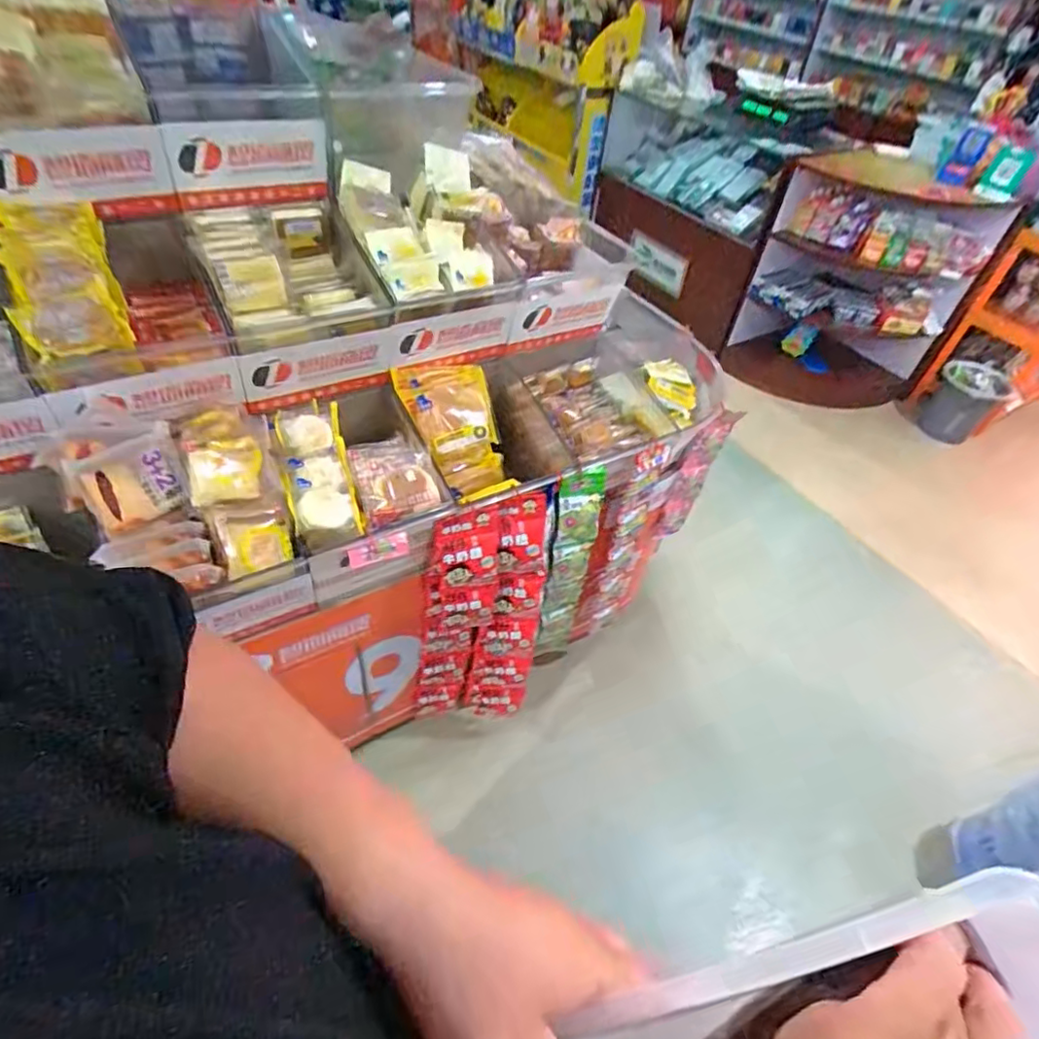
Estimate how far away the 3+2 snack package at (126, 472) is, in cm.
80.6
